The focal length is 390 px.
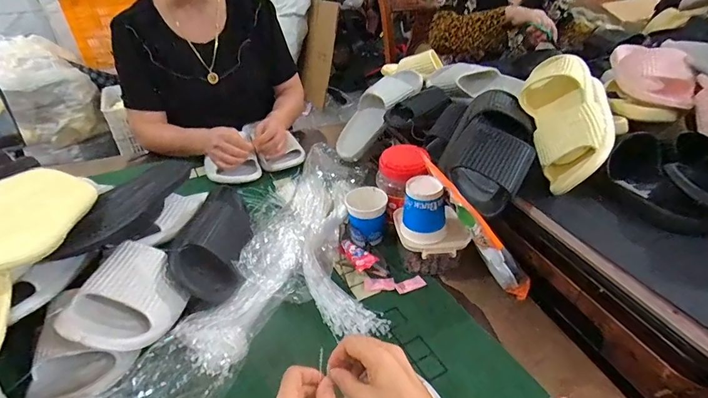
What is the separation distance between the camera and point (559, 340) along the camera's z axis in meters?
0.52

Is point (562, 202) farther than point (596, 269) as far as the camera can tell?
Yes

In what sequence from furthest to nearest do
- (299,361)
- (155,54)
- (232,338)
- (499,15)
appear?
(499,15) → (155,54) → (299,361) → (232,338)

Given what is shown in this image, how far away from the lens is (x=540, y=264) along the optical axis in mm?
586

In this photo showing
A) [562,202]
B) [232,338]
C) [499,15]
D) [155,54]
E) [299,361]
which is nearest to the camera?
[232,338]

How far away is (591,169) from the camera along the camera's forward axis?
0.56 m

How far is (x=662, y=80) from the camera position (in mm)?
704

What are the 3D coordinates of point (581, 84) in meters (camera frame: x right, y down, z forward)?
(0.370, -0.186, 0.633)

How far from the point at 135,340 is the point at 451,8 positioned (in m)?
1.21

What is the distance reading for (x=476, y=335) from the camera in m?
0.52

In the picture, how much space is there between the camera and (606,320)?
493 millimetres

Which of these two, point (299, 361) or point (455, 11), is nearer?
point (299, 361)

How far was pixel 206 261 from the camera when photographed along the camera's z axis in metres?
0.53

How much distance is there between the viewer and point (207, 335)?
0.46 metres

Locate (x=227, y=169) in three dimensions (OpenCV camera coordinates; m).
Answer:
(-0.277, -0.065, 0.858)

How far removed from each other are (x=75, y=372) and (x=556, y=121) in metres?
0.75

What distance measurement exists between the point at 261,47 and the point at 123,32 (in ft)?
1.08

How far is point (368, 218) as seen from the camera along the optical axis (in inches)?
25.50

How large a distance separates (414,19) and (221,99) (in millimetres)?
1007

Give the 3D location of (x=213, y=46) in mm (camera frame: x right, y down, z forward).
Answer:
(-361, -391, 1003)

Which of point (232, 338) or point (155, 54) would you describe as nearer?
point (232, 338)

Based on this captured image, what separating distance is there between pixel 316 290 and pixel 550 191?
0.39 m

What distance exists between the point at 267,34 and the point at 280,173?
1.340 feet
